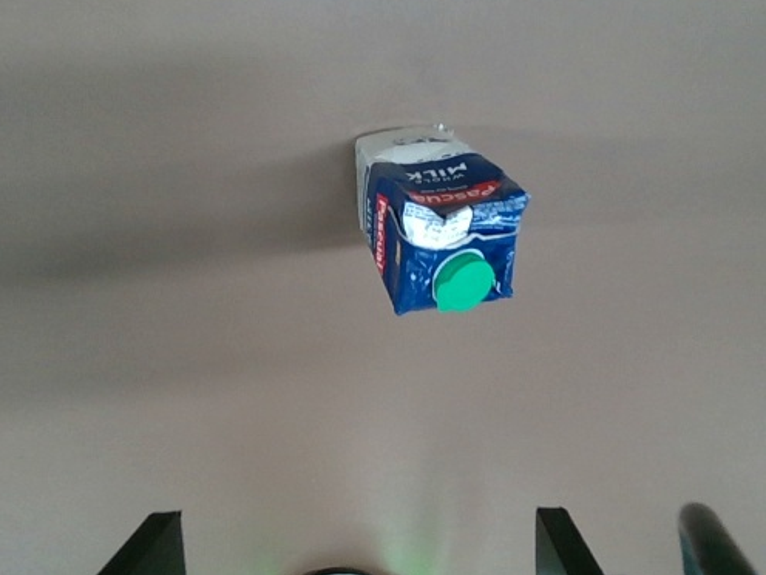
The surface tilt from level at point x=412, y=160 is 82 deg.
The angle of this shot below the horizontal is 63 deg.
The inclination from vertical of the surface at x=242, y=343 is 90 deg.
